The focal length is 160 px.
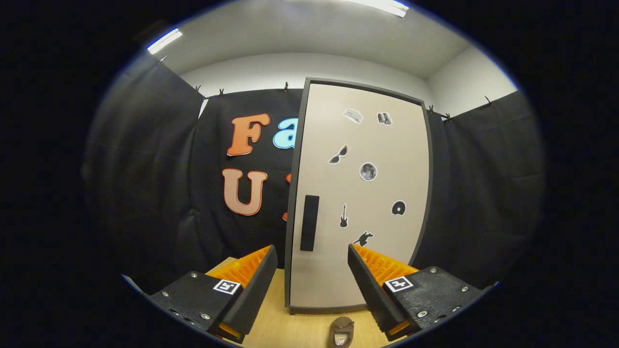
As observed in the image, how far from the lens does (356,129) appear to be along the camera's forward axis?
355 millimetres

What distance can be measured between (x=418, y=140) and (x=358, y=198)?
0.255 meters

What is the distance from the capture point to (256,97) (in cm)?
98.1

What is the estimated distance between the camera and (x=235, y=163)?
2.992 feet

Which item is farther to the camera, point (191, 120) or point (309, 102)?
point (191, 120)

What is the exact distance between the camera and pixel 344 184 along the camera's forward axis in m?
0.343

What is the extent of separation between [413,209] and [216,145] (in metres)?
1.161

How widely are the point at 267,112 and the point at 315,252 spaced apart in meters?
0.959

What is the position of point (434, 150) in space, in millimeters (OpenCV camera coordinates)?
(877, -200, 856)

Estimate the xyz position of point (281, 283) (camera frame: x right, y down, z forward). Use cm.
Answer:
(-11.8, 50.3, 48.8)

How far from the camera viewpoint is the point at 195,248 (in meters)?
0.818

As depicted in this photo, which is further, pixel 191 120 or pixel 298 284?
pixel 191 120

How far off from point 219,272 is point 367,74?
1962mm

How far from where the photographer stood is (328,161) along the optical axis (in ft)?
1.141

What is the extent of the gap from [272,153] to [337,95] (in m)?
0.597

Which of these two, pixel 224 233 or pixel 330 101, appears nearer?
pixel 330 101

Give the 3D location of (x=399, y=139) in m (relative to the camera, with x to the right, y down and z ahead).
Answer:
(0.228, -0.105, 0.353)

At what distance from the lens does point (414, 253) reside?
1.059 ft

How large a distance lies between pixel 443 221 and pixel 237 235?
1.410 m

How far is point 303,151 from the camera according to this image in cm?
35.1

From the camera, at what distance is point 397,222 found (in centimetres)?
33.3
